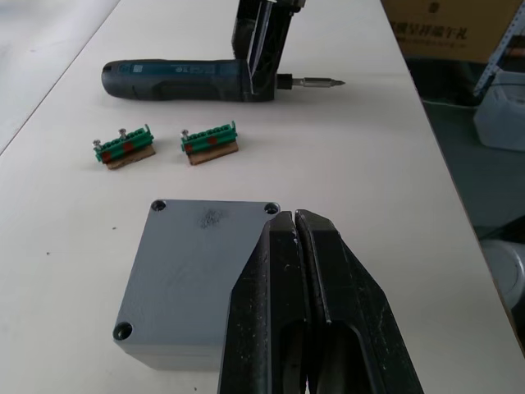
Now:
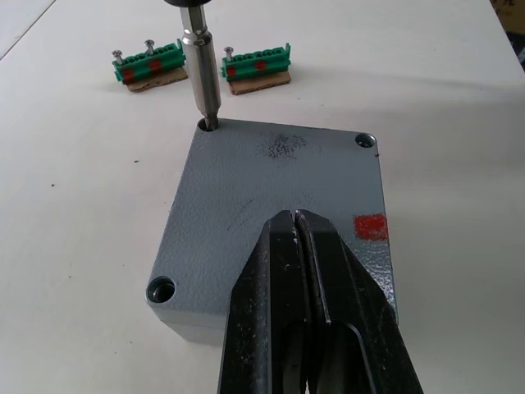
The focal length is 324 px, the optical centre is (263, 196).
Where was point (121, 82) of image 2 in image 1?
[101, 162]
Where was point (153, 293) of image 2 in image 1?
[118, 334]
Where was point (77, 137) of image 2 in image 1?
[66, 212]
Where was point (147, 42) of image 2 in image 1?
[120, 130]
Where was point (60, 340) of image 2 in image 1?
[55, 378]
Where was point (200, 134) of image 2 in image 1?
[152, 213]
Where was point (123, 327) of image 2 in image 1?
[105, 364]
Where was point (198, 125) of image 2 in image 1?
[151, 206]
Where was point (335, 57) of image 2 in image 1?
[276, 125]
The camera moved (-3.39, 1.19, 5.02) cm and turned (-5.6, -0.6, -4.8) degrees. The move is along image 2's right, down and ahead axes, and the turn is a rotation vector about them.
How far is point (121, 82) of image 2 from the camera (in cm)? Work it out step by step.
Match in image 1: (101, 162)
Lens distortion: small
With the camera's turn undone = (101, 162) rotated by (5.6, 0.6, 4.8) degrees = (107, 116)
Disparity in y = 116 - 82 = 34 px
Pixels from centre = 116 - 196 = -80 px
Depth = (focal length * move down - pixels from centre * move ahead) / disparity = (324 * 1.19 - (-80) * 5.02) / 34 = (385.56 - (-401.6)) / 34 = 787.16 / 34 = 23.2 cm
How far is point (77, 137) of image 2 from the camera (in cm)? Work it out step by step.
Match in image 1: (66, 212)
Lens distortion: small
With the camera's turn undone = (66, 212) rotated by (5.6, 0.6, 4.8) degrees = (71, 164)
Disparity in y = 164 - 137 = 27 px
Pixels from centre = 164 - 196 = -32 px
Depth = (focal length * move down - pixels from centre * move ahead) / disparity = (324 * 1.19 - (-32) * 5.02) / 27 = (385.56 - (-160.64)) / 27 = 546.2 / 27 = 20.2 cm
